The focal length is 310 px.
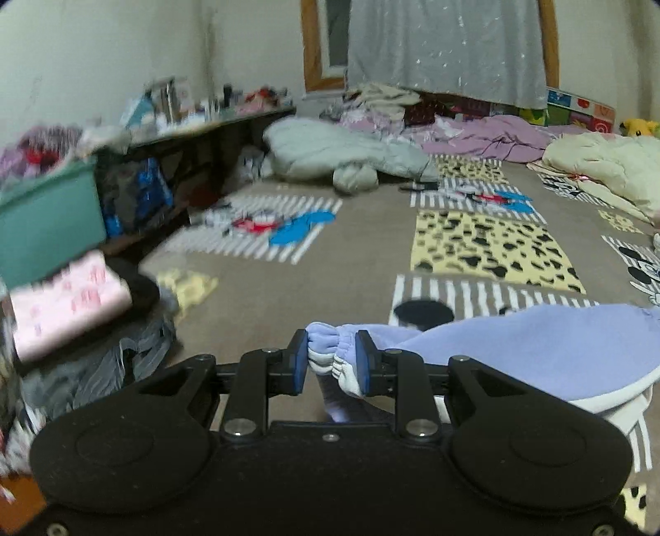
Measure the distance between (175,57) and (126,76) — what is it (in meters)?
0.431

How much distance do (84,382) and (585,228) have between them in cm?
97.3

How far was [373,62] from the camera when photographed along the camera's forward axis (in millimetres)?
1433

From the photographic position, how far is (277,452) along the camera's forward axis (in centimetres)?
5.3

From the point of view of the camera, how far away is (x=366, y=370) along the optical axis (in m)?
0.101

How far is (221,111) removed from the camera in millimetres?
1605

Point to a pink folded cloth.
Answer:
(67, 304)

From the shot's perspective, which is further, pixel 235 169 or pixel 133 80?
pixel 235 169

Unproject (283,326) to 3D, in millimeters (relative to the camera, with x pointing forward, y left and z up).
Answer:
(369, 59, -75)

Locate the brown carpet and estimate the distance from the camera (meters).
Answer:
[350, 268], 0.474 meters

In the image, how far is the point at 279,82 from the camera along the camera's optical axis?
1.701 meters

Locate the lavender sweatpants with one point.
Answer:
(536,351)

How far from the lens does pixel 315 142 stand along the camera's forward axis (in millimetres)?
798

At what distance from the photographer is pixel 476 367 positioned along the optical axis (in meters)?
0.087

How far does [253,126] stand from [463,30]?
1400mm

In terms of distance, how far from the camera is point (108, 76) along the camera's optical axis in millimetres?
1054

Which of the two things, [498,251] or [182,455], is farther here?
[498,251]

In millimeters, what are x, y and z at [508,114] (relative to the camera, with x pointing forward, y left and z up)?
(1375, -1003, 854)

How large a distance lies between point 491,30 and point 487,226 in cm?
140.4

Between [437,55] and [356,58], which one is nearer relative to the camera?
[437,55]
